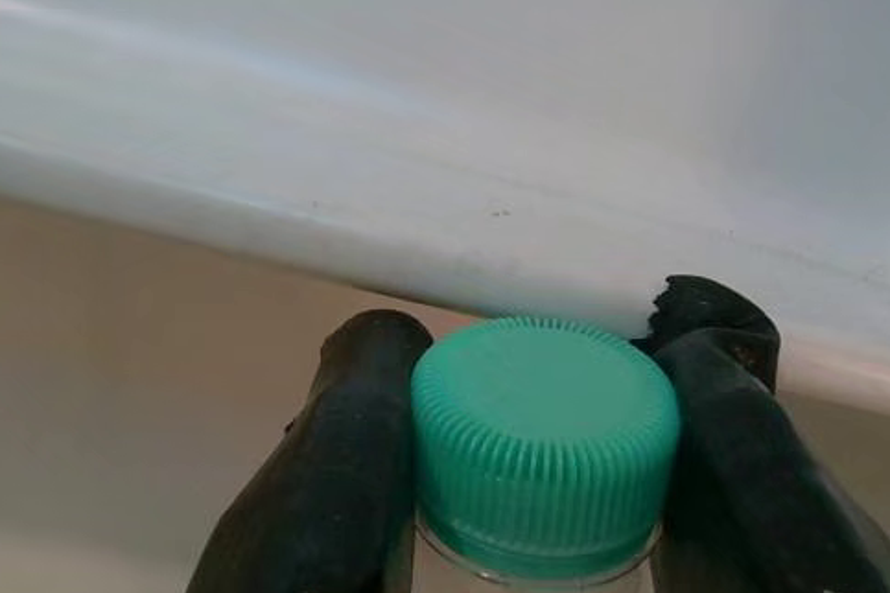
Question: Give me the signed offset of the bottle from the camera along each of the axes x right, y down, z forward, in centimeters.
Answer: (0.3, 2.5, 7.6)

